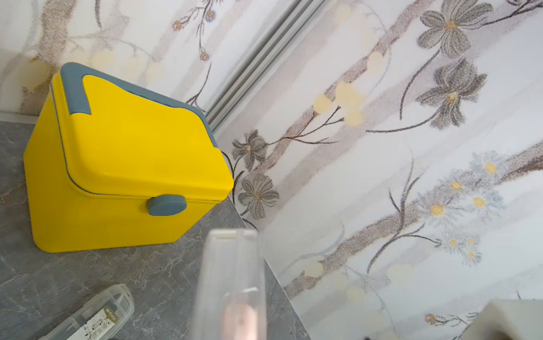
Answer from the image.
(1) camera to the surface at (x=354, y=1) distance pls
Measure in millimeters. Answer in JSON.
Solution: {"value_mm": 602}
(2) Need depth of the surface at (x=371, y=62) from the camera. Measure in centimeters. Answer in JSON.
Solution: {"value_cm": 58.8}
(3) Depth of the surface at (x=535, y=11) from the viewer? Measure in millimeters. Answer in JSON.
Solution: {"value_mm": 493}
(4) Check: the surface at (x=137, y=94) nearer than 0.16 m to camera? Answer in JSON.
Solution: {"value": false}
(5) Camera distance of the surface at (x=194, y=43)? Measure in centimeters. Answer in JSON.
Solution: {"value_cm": 53.9}
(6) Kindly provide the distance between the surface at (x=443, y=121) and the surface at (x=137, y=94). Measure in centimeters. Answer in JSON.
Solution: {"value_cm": 49.3}
